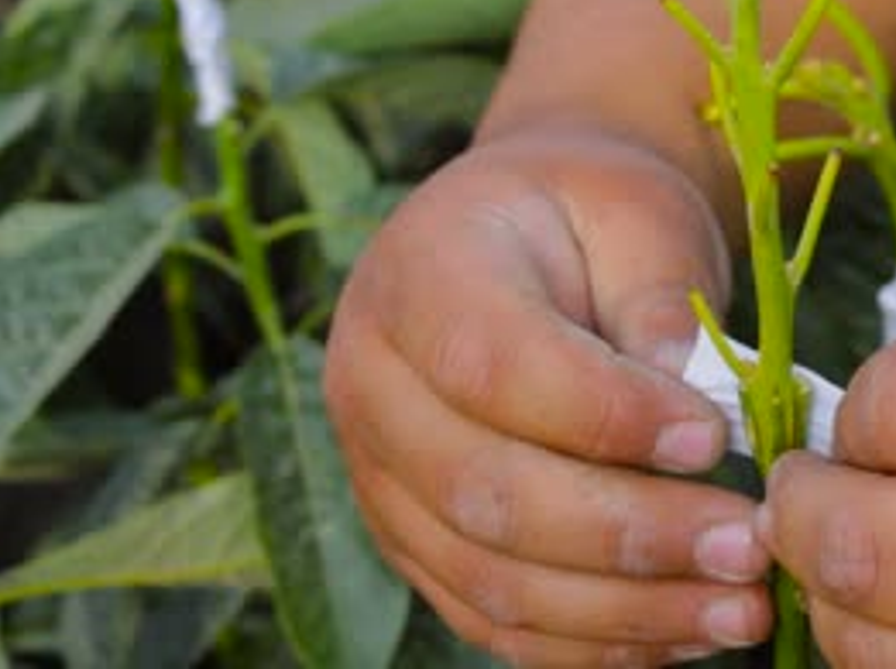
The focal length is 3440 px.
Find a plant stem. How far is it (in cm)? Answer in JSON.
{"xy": [248, 235], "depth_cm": 88.5}
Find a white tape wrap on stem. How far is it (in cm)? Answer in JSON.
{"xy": [204, 39], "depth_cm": 88.0}
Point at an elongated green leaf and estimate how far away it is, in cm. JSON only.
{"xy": [139, 554], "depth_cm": 83.6}
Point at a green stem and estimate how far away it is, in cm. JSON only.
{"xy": [176, 180], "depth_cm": 96.2}
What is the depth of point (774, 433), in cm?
69.3
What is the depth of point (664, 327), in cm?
73.9
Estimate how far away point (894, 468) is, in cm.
66.8
